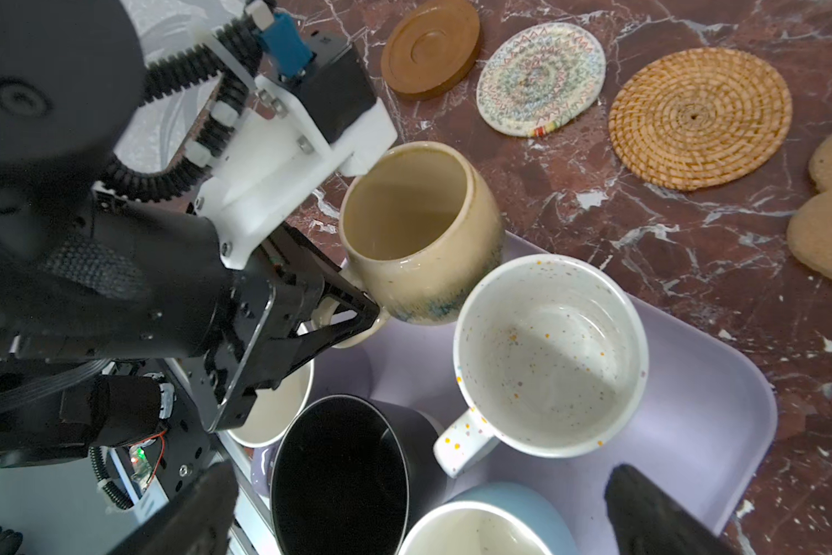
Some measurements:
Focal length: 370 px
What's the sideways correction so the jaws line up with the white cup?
9.5cm to the right

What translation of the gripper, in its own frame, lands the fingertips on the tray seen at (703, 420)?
17.3cm to the right; 8.8cm down; 9.6cm forward

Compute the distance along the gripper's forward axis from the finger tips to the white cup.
14.3cm

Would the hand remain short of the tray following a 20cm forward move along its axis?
No

